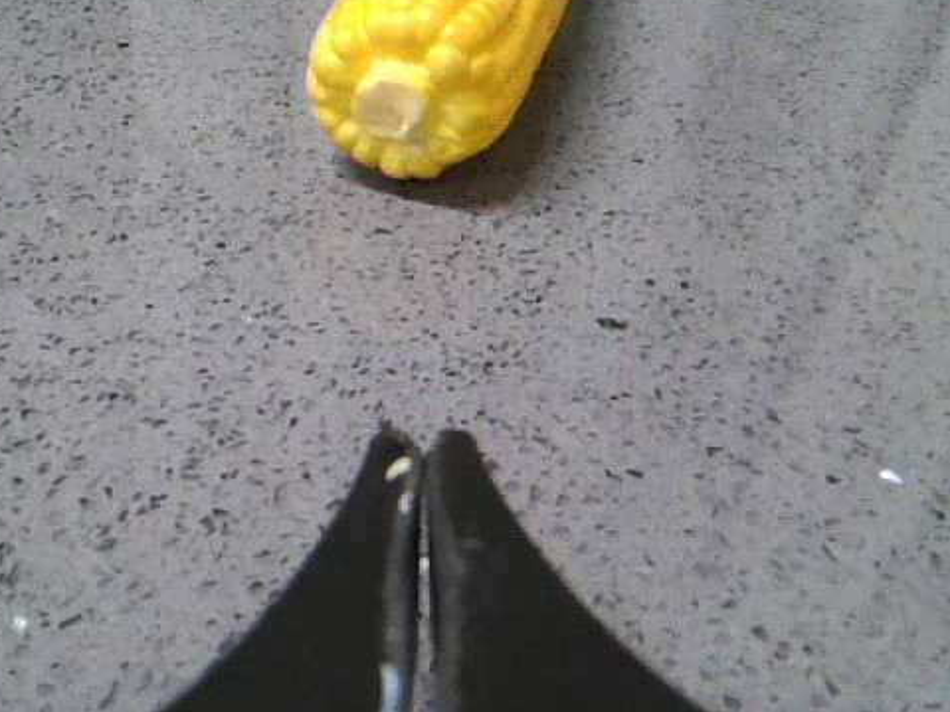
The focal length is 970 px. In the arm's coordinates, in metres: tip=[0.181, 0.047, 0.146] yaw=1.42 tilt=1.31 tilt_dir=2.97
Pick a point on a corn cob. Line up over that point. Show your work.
Corn cob: pixel (452, 8)
Spot straight below the gripper: (410, 667)
Error right in the picture: about 0.007 m
Error up in the picture: about 0.118 m
Picture right, in the arm's axes = (cos(yaw), sin(yaw)) = (cos(1.42), sin(1.42)) = (0.150, 0.989)
Picture up, in the arm's axes = (-sin(yaw), cos(yaw)) = (-0.989, 0.150)
Move = error right * picture right + error up * picture up = 0.007 * (0.150, 0.989) + 0.118 * (-0.989, 0.150) = (-0.116, 0.025) m
Target = tip + move = (0.181, 0.047) + (-0.116, 0.025) = (0.065, 0.072) m
Length of the move = sqrt((-0.116)^2 + 0.025^2) = 0.119 m
Lined up to begin with (within 0.02 m)? 0.119 >= 0.02, so no
